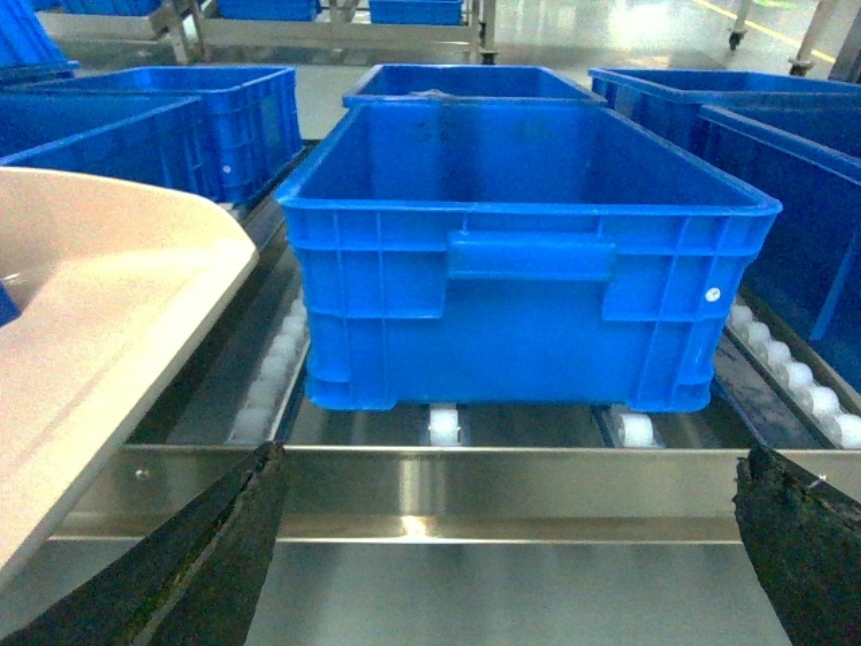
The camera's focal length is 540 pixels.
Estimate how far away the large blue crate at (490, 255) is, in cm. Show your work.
Real size ≈ 30.2 cm
Opposite edges: (297, 254), (752, 258)
Size in the image = √((752 − 297)² + (258 − 254)²) = 455 px
Depth = focal length × real size ÷ size in the image = 540 × 30.2 ÷ 455 = 35.8 cm
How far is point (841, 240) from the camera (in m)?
0.514
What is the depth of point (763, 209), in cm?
34.0
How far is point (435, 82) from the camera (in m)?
1.087
